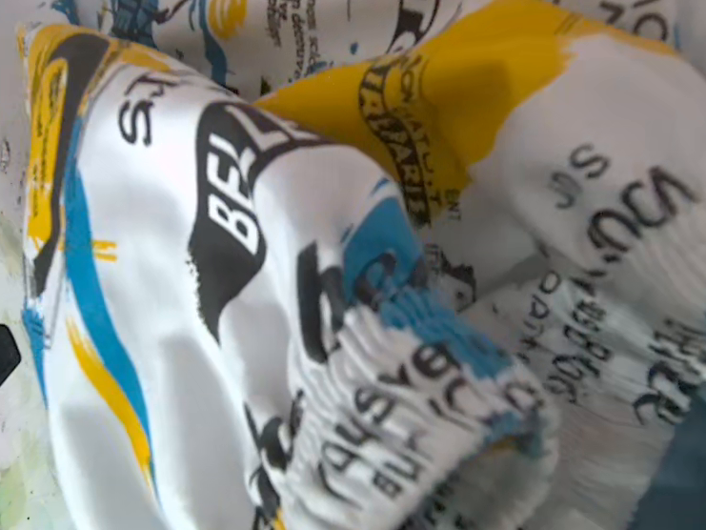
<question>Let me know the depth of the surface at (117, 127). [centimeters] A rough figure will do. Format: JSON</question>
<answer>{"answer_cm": 13}</answer>
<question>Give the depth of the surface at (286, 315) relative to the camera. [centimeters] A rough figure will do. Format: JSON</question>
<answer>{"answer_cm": 10}</answer>
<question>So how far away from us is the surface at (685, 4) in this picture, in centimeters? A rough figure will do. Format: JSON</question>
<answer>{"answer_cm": 14}</answer>
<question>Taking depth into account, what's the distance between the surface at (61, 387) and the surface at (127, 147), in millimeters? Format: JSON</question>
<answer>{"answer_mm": 55}</answer>
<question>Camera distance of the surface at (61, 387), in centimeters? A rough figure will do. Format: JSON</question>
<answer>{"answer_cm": 14}</answer>
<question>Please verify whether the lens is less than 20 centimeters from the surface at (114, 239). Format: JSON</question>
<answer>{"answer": true}</answer>
